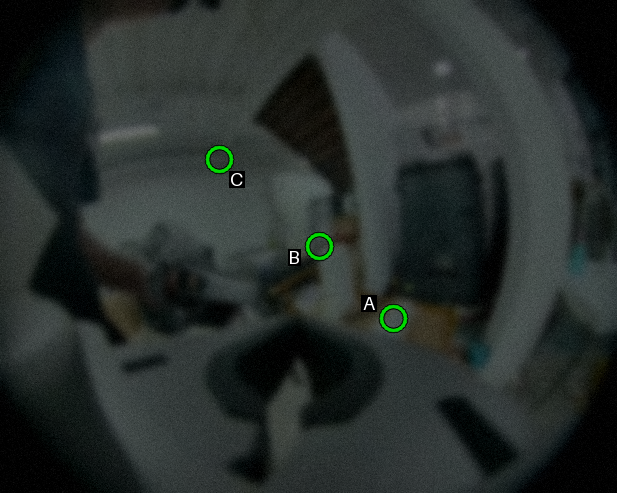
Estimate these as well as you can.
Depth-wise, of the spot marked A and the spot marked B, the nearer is the spot marked A.
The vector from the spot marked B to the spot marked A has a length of 4 feet.
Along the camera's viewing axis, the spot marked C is 8 feet out.
